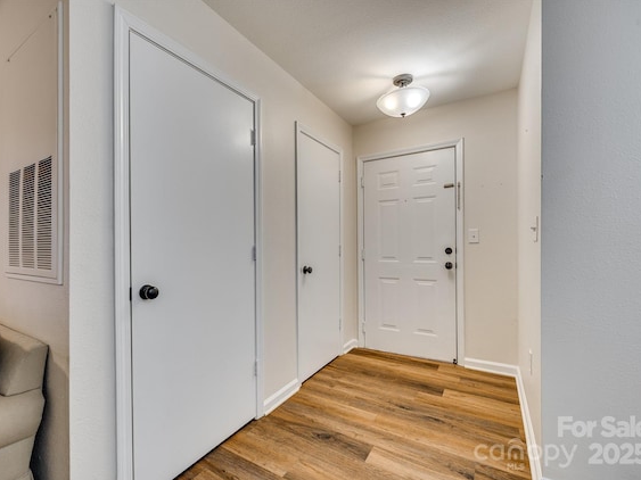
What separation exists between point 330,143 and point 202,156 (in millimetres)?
1511

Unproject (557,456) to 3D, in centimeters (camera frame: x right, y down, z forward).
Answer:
(100, 92, 132)

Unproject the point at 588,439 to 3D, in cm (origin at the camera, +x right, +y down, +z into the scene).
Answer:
(110, 82, 128)

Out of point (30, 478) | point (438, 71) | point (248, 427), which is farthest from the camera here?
point (438, 71)

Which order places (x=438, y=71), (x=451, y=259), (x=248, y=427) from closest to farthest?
(x=248, y=427) < (x=438, y=71) < (x=451, y=259)

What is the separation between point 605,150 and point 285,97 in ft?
6.09

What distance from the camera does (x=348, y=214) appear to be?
3160 mm

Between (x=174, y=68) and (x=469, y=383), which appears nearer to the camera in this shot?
(x=174, y=68)

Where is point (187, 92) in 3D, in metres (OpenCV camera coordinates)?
(-0.67, -0.74, 1.49)

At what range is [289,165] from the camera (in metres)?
2.26

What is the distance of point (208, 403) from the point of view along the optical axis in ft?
5.22

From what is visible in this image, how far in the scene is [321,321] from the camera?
8.74 ft

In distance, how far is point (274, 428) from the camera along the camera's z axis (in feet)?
5.98

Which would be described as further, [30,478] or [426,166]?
[426,166]

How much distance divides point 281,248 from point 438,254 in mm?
1532

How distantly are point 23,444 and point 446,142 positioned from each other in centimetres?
328

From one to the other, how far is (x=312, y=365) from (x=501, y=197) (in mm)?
2123

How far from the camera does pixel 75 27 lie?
3.58ft

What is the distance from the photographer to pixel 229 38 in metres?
1.77

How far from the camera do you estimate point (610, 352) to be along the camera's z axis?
1252 millimetres

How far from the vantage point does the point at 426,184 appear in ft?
9.47

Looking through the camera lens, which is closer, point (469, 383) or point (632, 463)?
point (632, 463)

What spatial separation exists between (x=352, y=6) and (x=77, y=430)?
7.55 feet
